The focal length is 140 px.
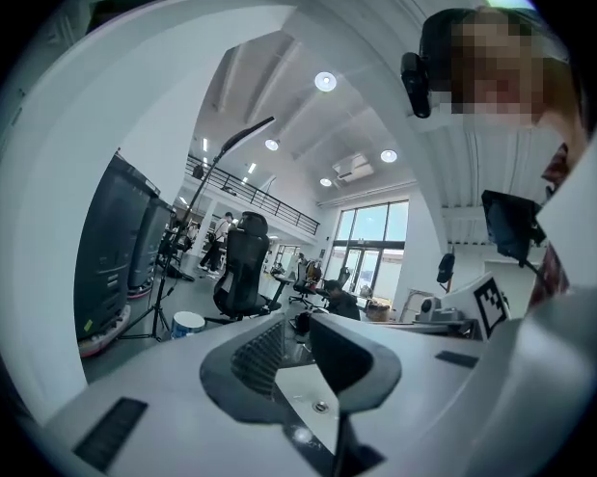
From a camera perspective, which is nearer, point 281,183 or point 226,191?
point 226,191

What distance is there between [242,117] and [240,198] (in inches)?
133.08

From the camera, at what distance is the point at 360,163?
15.695 feet

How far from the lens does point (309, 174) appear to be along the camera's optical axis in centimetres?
659.7

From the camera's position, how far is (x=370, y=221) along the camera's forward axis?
5459 millimetres

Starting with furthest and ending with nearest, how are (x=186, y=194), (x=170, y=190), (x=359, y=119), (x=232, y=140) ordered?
1. (x=186, y=194)
2. (x=359, y=119)
3. (x=170, y=190)
4. (x=232, y=140)

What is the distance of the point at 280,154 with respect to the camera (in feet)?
18.82

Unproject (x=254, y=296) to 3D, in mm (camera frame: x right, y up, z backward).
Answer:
(-346, -450, -1060)

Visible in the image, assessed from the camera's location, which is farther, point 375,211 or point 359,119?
point 375,211

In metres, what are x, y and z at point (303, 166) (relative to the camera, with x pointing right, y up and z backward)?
(0.216, 3.294, -6.227)

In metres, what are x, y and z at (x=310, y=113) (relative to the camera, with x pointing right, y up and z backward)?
(0.384, 4.252, -4.046)

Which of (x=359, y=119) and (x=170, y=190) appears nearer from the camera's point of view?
(x=170, y=190)

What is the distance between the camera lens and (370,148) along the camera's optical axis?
4372 mm

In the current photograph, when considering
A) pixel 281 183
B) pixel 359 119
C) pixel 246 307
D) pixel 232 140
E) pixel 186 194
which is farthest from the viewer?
pixel 281 183

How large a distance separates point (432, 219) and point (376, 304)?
2.87 m

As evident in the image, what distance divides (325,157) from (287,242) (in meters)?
4.17

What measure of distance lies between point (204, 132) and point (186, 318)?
23.160 ft

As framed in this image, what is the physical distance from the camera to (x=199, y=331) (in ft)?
0.84

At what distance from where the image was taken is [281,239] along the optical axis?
22.661 ft

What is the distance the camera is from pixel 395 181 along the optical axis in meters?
4.37

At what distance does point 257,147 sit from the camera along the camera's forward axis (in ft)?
17.54

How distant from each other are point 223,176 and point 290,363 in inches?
258.21

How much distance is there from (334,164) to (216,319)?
20.723 ft
